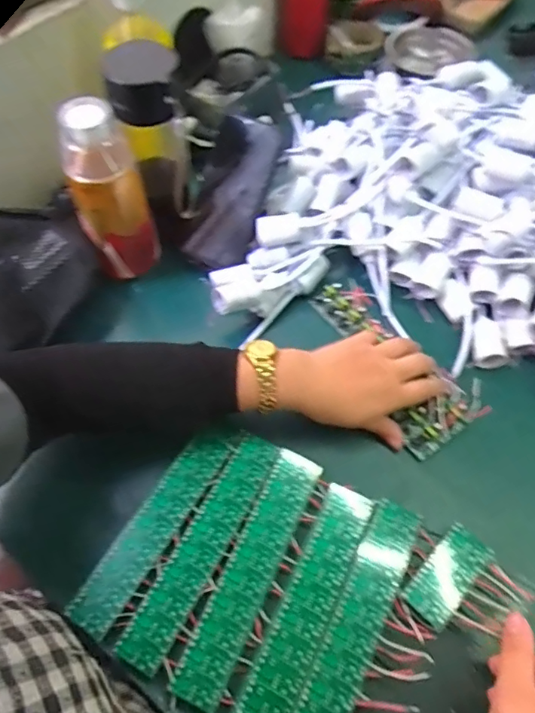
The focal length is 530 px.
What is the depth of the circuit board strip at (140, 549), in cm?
45.0
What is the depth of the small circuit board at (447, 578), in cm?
43.3
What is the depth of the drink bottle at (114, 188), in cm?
53.8
